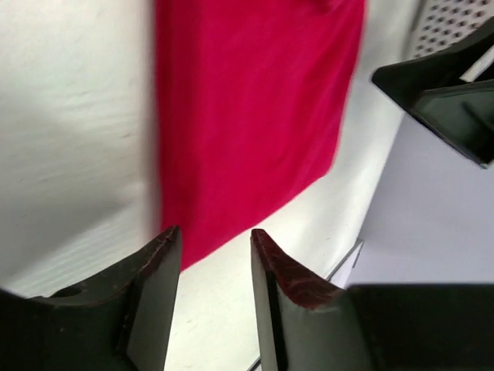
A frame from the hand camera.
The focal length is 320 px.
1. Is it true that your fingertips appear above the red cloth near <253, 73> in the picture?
No
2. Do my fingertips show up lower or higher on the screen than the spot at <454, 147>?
Lower
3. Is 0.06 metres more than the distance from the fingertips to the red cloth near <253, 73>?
No
